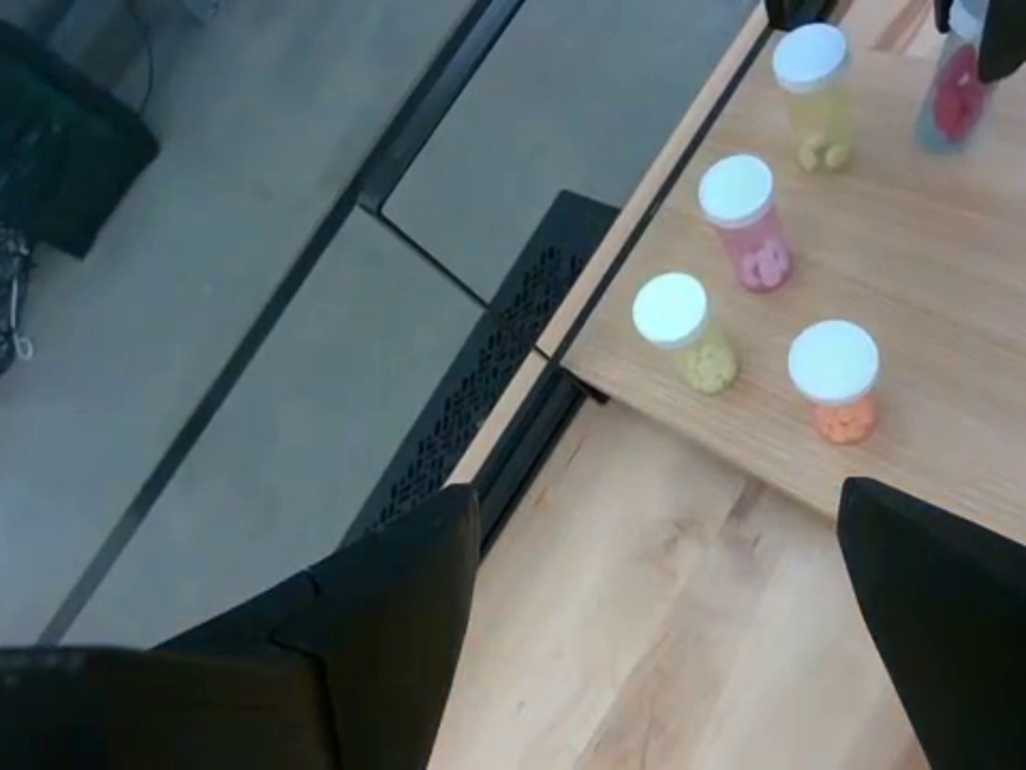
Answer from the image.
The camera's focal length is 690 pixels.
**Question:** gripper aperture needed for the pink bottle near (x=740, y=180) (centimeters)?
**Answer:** 2.2 cm

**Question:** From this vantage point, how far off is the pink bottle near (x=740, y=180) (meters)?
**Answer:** 0.243 m

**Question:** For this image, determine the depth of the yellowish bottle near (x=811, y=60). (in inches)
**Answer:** 9.8 in

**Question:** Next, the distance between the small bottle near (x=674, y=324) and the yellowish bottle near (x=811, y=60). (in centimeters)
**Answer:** 11.1 cm

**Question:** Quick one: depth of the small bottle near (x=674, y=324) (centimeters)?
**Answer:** 23.3 cm

